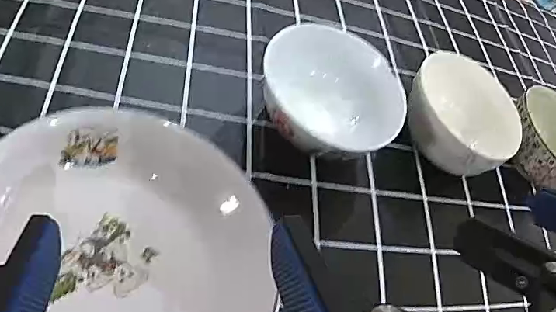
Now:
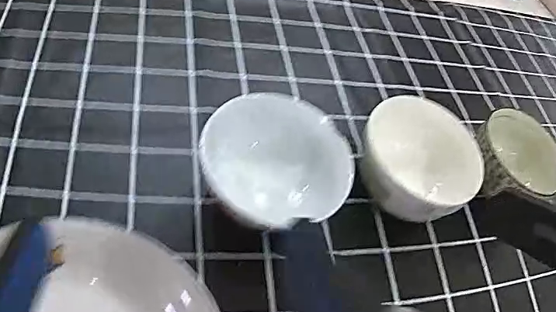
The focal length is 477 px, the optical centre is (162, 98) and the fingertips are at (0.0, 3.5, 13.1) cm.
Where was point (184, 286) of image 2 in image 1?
[239, 192]
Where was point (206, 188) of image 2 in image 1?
[262, 106]
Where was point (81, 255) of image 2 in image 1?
[134, 151]
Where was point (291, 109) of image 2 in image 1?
[350, 43]
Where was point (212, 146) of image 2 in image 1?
[272, 65]
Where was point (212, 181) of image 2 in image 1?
[271, 95]
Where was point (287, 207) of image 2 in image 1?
[341, 133]
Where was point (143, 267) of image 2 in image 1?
[197, 170]
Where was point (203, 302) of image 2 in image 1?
[256, 211]
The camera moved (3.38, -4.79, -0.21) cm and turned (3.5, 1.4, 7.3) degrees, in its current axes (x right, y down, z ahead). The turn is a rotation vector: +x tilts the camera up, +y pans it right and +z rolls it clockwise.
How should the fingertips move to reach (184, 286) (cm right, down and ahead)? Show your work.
Same point in image 1: (239, 192)
Lens distortion: too large to triangulate
Estimated depth ≈ 26.9 cm
Right of the camera ≈ 1.3 cm
Down from the camera ≈ 11.2 cm
Offset = (right, down, depth) − fingertips = (1.3, 11.2, 26.9) − (0.0, 3.5, 13.1) = (1.3, 7.7, 13.8) cm
If I closed now, would that point be between the fingertips? no
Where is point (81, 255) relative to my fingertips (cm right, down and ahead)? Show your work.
Same point in image 1: (134, 151)
Lens distortion: too large to triangulate
Estimated depth ≈ 28.9 cm
Right of the camera ≈ -5.1 cm
Down from the camera ≈ 10.0 cm
Offset = (right, down, depth) − fingertips = (-5.1, 10.0, 28.9) − (0.0, 3.5, 13.1) = (-5.1, 6.5, 15.8) cm
If I closed now, would that point be between the fingertips? no
